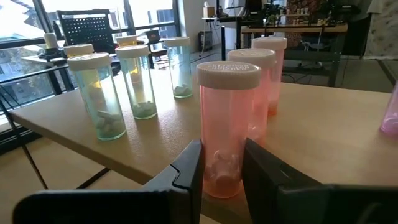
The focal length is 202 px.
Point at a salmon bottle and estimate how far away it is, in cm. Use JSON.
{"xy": [228, 127], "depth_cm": 8.4}
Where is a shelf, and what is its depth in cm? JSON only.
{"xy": [323, 134], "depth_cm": 14.3}
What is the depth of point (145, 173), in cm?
11.9
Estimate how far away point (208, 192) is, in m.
0.099
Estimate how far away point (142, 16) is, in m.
4.166
